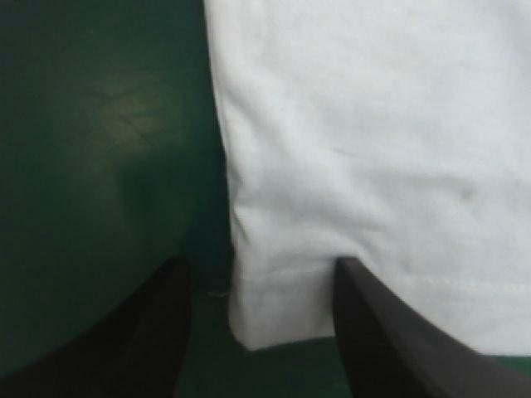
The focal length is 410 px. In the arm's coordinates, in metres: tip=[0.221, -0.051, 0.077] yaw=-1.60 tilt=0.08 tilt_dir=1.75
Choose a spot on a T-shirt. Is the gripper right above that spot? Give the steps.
T-shirt: at (274, 315)
Where the gripper would land: (267, 286)
Offset right in the picture ≈ 0.001 m
Offset up in the picture ≈ -0.011 m
Picture right, in the arm's axes = (cos(yaw), sin(yaw)) = (cos(-1.60), sin(-1.60)) = (-0.029, -1.000)
Picture up, in the arm's axes = (-sin(yaw), cos(yaw)) = (1.000, -0.029)
Move = offset right × picture right + offset up × picture up = 0.001 × (-0.029, -1.000) + (-0.011) × (1.000, -0.029) = (-0.011, -0.001) m
Goal = tip + move = (0.221, -0.051) + (-0.011, -0.001) = (0.210, -0.052) m
Length of the move = √((-0.011)² + (-0.001)²) = 0.011 m
Lined up (within 0.02 m)? 0.011 < 0.02, so yes
